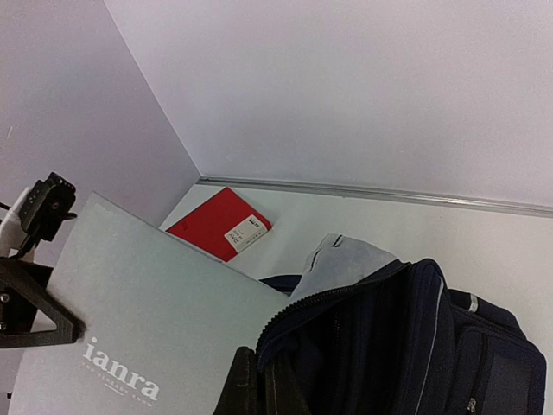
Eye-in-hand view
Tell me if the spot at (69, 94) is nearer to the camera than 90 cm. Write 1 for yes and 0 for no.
1

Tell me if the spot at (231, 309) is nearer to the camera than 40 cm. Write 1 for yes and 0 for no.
1

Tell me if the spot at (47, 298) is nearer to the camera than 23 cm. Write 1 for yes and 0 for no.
1

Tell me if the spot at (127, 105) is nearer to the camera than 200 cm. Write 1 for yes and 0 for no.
1

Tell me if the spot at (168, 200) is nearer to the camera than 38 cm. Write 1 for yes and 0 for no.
0

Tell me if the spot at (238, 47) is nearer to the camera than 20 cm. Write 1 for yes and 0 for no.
0

